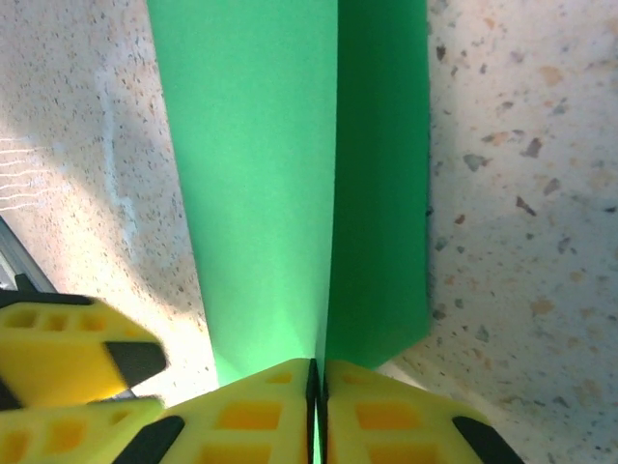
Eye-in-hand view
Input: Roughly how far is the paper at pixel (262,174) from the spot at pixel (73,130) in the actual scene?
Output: approx. 165 mm
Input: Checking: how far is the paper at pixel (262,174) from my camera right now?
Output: approx. 107 mm
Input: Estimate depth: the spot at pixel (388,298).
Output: approx. 88 mm
